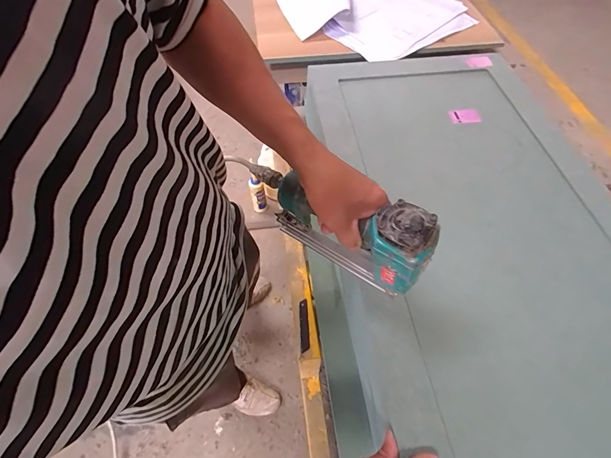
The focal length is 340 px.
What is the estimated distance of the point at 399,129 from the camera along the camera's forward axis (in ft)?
2.302

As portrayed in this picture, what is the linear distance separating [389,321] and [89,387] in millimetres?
357

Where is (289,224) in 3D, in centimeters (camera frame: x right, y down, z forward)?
(-2.4, -0.7, 50.7)

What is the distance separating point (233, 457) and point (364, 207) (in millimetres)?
1002

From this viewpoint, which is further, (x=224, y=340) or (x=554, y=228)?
(x=554, y=228)

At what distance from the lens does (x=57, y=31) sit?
0.471 feet

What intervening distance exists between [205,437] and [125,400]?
38.60 inches

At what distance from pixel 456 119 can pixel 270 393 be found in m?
0.952

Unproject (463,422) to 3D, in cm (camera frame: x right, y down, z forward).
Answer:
(18.7, 23.0, 39.9)

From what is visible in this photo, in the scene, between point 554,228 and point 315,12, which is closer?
point 554,228

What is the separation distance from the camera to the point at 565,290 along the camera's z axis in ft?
1.620

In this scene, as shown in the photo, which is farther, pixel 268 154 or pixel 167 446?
pixel 268 154

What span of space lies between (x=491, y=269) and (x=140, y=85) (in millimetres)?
512

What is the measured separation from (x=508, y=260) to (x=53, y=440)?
56.8cm

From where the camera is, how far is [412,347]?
0.445 metres

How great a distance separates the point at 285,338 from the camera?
1.214 meters

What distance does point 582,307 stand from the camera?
48.0cm

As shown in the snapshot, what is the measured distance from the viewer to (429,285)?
0.493 metres

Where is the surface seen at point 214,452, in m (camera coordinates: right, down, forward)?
(-0.275, 0.677, 1.027)

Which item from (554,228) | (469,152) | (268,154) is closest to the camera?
(554,228)

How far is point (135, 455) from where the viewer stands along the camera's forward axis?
3.332 feet

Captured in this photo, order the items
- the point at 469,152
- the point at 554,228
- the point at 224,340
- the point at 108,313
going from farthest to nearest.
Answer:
the point at 469,152 → the point at 554,228 → the point at 224,340 → the point at 108,313

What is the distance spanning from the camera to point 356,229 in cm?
37.7
